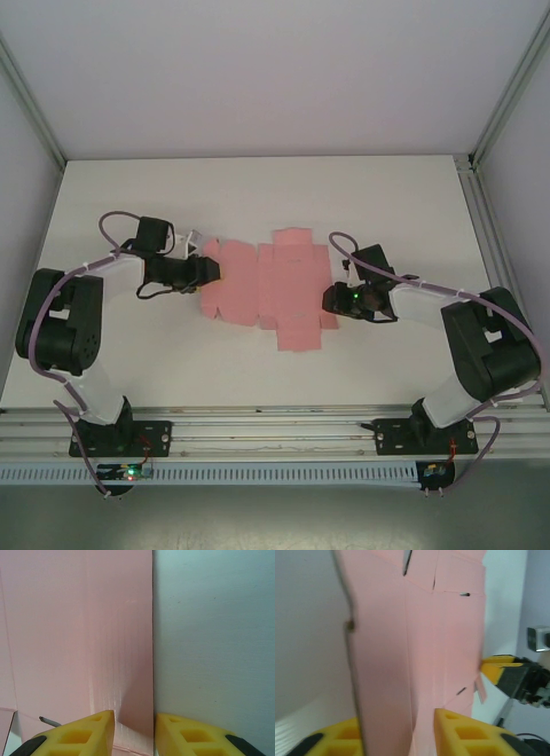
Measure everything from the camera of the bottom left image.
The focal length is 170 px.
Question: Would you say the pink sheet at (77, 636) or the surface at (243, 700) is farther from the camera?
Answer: That's the pink sheet at (77, 636).

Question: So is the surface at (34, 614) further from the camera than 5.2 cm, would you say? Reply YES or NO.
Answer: YES

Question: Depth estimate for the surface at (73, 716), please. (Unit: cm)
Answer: 11.7 cm, roughly.

